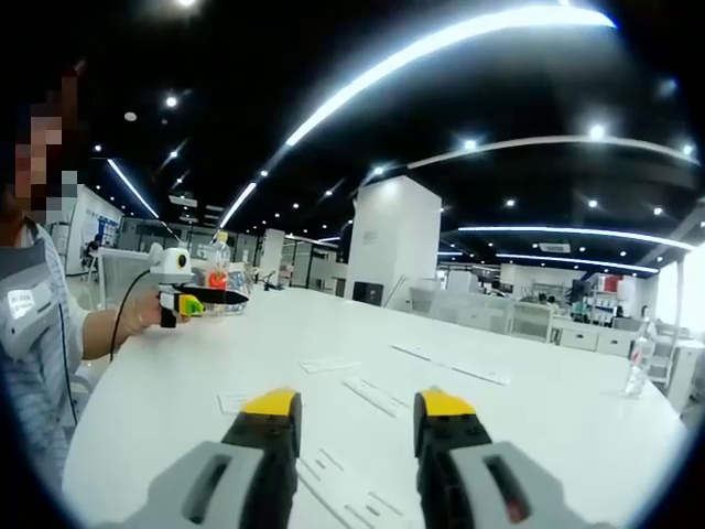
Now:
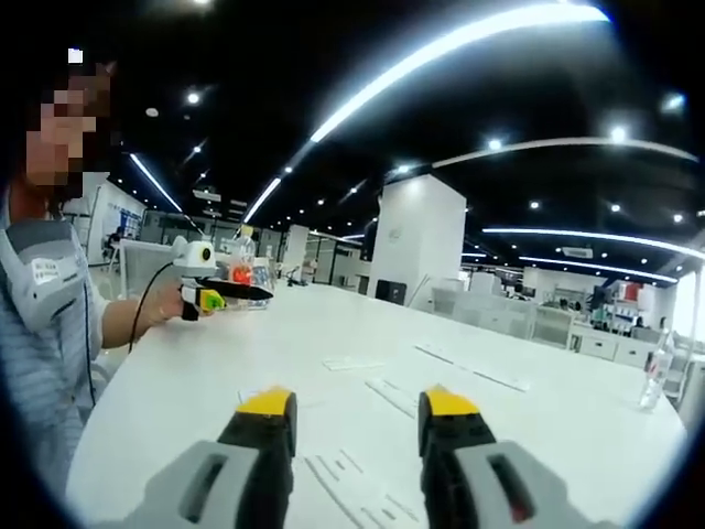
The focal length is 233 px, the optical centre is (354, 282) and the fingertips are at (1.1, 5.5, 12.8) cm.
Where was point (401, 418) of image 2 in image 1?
[381, 416]
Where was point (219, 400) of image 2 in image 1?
[200, 406]
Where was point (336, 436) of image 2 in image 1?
[316, 436]
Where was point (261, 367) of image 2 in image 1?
[240, 371]
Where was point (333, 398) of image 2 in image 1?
[311, 399]
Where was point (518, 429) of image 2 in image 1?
[501, 422]
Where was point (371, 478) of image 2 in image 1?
[353, 475]
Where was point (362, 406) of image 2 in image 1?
[341, 405]
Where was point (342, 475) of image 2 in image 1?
[322, 474]
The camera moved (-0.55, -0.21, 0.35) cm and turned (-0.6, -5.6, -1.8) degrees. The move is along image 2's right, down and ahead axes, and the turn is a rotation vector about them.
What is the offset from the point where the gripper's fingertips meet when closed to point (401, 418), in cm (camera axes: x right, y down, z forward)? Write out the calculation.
In image 1: (381, 416)
Lens distortion: too large to triangulate
Estimated depth ~ 23.4 cm
Right of the camera ~ 5.4 cm
Down from the camera ~ 15.7 cm
From the fingertips = (right, down, depth) - fingertips = (5.4, 15.7, 23.4) - (1.1, 5.5, 12.8) = (4.3, 10.2, 10.6) cm
Between the fingers? no
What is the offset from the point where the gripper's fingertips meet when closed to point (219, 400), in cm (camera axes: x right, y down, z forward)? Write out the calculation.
In image 1: (200, 406)
Lens distortion: too large to triangulate
Estimated depth ~ 19.4 cm
Right of the camera ~ -14.4 cm
Down from the camera ~ 12.5 cm
From the fingertips = (right, down, depth) - fingertips = (-14.4, 12.5, 19.4) - (1.1, 5.5, 12.8) = (-15.5, 7.0, 6.6) cm
Between the fingers? no
